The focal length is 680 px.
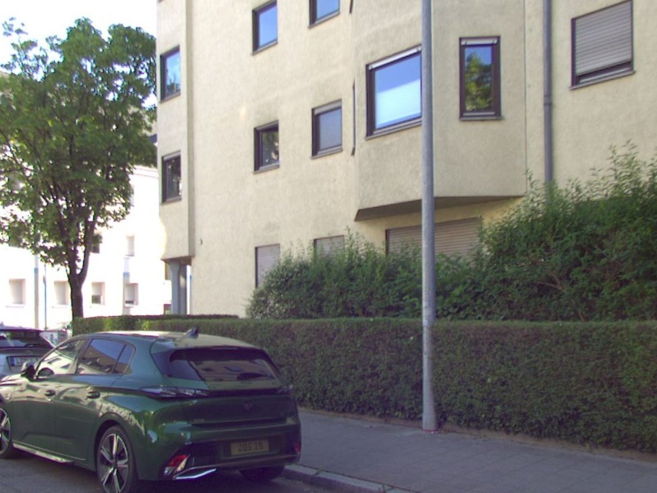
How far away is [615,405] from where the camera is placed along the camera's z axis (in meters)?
6.92

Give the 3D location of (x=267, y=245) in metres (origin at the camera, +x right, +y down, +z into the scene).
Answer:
(-1.41, -0.02, 15.48)

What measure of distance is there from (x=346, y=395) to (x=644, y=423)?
150 inches

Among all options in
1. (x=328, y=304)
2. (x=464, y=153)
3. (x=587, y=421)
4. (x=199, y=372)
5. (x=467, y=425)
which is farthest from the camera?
(x=328, y=304)

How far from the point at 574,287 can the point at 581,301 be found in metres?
0.20

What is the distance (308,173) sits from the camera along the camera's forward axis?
1465 centimetres

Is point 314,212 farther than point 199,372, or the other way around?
point 314,212

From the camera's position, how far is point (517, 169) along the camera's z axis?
1122cm

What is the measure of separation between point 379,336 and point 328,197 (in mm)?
5750

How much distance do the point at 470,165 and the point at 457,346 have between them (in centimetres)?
392

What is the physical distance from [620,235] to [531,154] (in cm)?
340

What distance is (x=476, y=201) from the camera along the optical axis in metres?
11.6

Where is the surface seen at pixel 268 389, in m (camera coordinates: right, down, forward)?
(-0.52, 1.21, 5.78)

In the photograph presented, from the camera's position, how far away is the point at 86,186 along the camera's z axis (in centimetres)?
1847

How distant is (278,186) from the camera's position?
15.3m

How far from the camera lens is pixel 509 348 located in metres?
7.78

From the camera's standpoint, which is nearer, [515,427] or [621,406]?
[621,406]

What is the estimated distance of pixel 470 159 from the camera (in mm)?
11202

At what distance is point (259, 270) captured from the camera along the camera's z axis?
15.6 m

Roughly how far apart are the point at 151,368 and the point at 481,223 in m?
7.57

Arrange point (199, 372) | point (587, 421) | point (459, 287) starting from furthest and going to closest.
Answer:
point (459, 287), point (587, 421), point (199, 372)

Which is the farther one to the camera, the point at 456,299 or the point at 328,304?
the point at 328,304

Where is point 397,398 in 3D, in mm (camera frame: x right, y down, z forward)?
(875, 1901, 8758)
